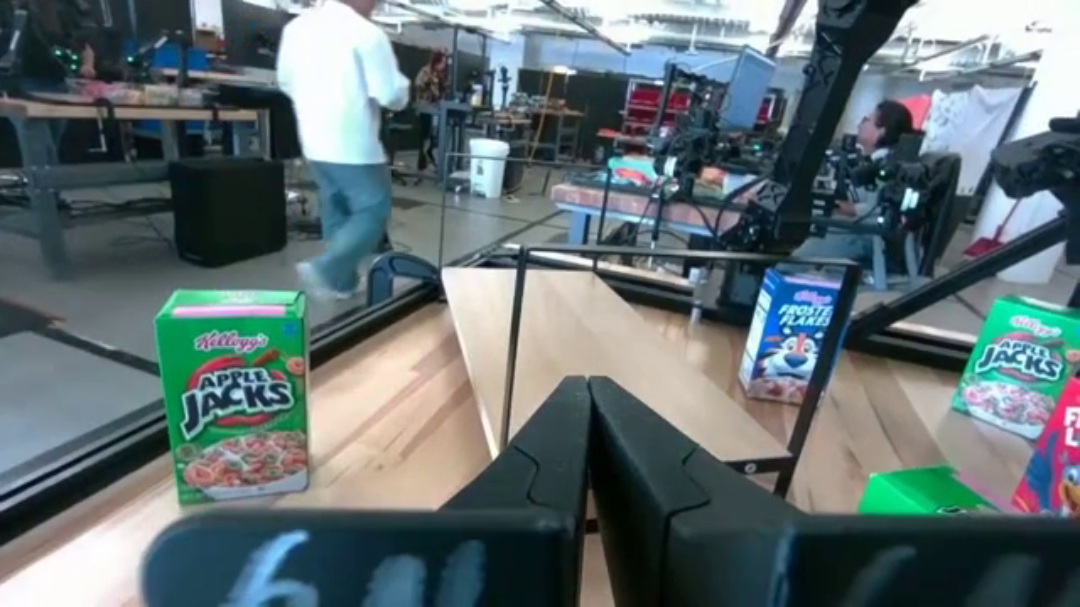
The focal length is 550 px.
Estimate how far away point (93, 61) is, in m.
3.11
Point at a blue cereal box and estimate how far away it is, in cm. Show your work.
Location: (797, 297)
Opposite edges: (770, 399), (803, 276)
Span in the image = sqrt((803 - 770)**2 + (399 - 276)**2) = 127 px
Actual span ~ 12.5 cm
Distance = focal length * actual span / span in the image = 550 * 12.5 / 127 = 54.1 cm
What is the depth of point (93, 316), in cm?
248.3
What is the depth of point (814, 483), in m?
0.41
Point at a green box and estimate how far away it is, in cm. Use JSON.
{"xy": [920, 489], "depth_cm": 21.2}
